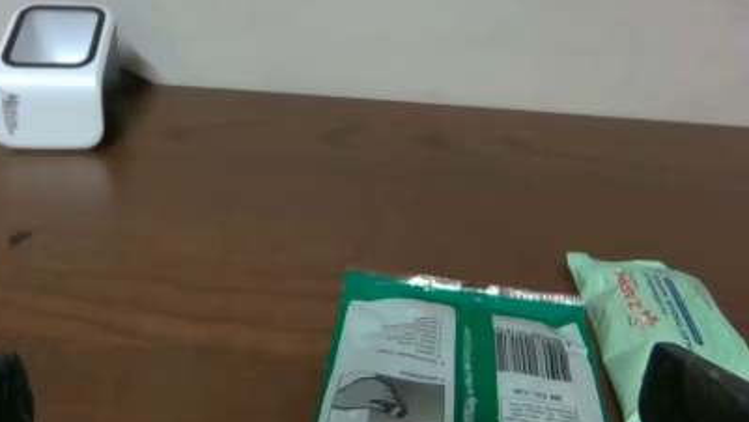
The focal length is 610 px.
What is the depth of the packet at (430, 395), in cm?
29.2
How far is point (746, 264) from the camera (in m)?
0.418
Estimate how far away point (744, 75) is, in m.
0.595
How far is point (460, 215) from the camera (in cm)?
44.9
